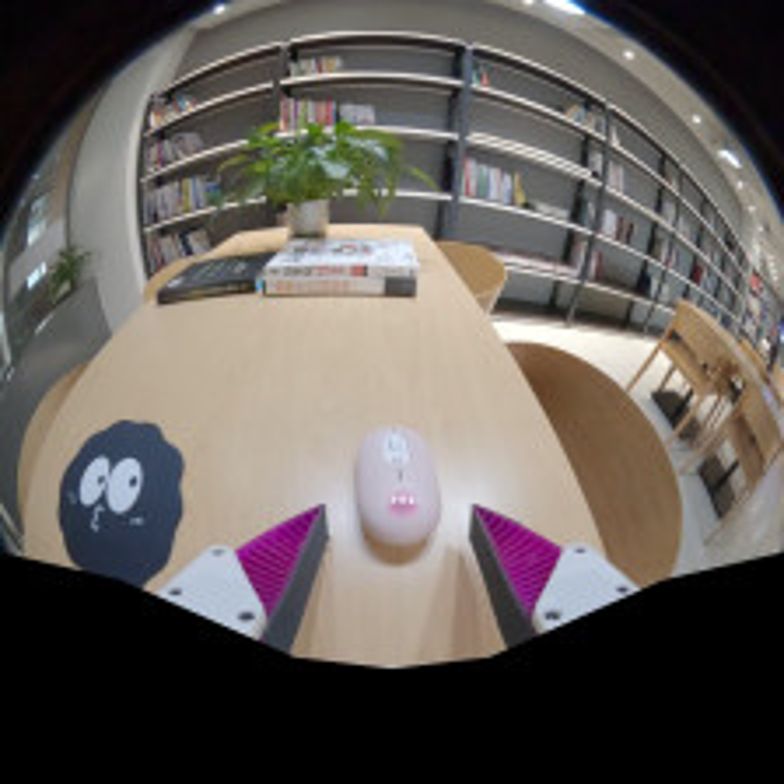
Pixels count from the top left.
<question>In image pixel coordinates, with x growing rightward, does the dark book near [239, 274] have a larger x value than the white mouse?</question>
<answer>no</answer>
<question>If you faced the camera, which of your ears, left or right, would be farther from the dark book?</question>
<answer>left</answer>
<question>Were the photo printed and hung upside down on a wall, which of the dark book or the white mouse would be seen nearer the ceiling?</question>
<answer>the white mouse</answer>
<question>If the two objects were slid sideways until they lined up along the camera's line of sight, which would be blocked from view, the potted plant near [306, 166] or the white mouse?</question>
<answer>the potted plant</answer>
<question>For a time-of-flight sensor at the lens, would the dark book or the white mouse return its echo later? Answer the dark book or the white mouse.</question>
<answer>the dark book</answer>
